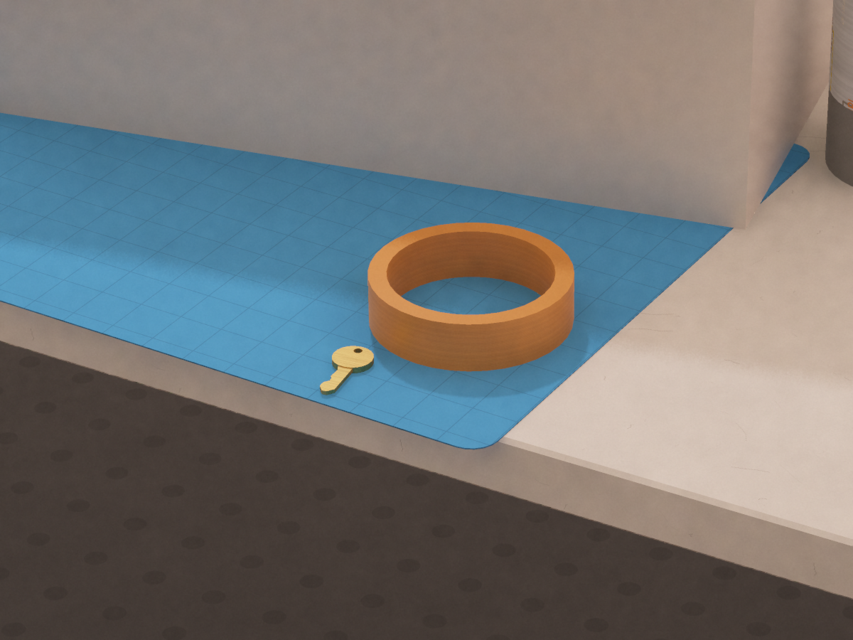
[request] The key at (347, 366) closer than 2.2 m to the lens?
[reply] yes
[request] Between point (279, 152) and the key at (347, 366), what's the distance, in metres?
[reply] 0.21 m
[request] Tell me the distance between the camera and point (669, 19). Answer in metres.
[reply] 1.60 m
[request] Range to point (380, 169), in metres?
[reply] 1.69 m
